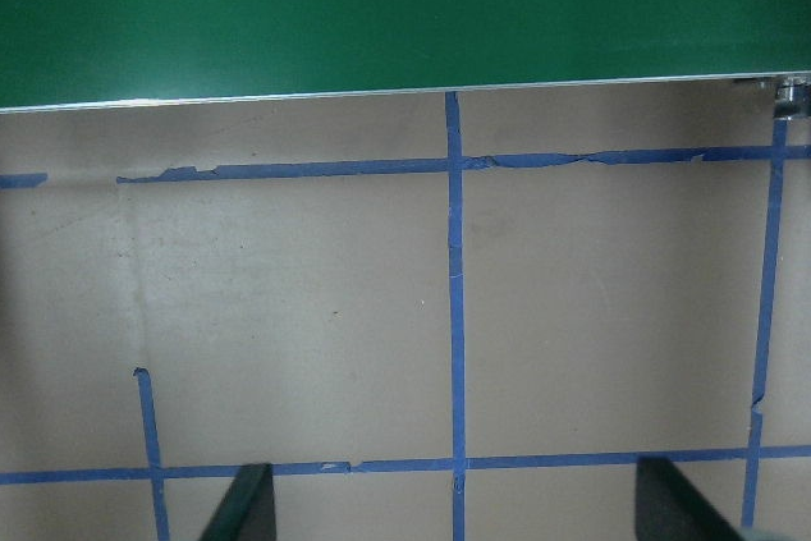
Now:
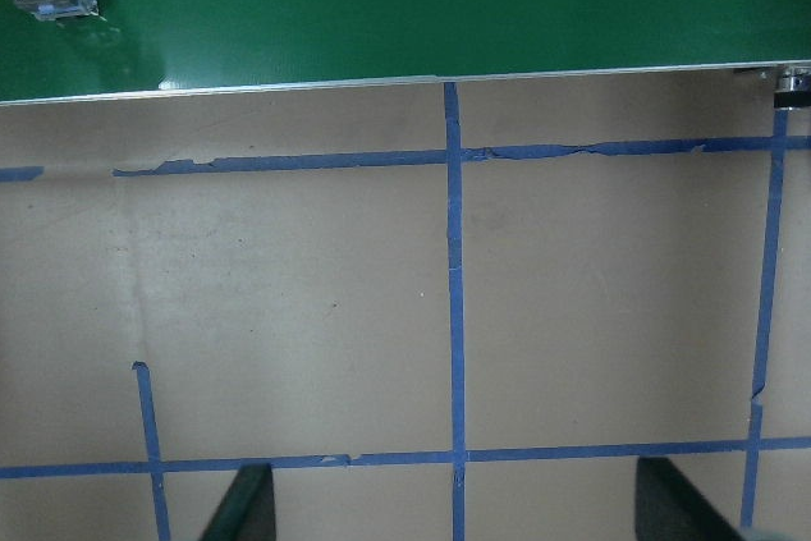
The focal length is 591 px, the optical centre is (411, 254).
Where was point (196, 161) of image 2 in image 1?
[198, 169]
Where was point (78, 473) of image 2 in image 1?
[79, 479]
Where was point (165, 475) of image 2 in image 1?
[166, 481]
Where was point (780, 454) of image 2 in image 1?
[781, 462]
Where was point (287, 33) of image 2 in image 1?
[290, 43]
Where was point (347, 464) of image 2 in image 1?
[347, 472]
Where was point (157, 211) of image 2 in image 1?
[160, 218]
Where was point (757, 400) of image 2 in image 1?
[757, 409]
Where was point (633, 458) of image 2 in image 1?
[633, 465]
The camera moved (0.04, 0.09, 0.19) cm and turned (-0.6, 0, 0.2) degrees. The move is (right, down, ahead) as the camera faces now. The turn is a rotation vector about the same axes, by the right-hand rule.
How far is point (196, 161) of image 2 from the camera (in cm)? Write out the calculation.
In image 1: (198, 169)
Lens distortion: small
Corrected for the turn = (198, 169) rotated by (0.6, 0, -0.2) degrees = (197, 163)
Shift in y = 163 − 161 = 2 px, too small to triangulate
Depth by eye ≈ 43.1 cm
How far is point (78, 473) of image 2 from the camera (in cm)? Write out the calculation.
In image 1: (79, 479)
Lens distortion: small
Corrected for the turn = (79, 479) rotated by (0.6, 0, -0.2) degrees = (81, 473)
Shift in x = 81 − 78 = 3 px, too small to triangulate
Depth by eye ≈ 47.7 cm
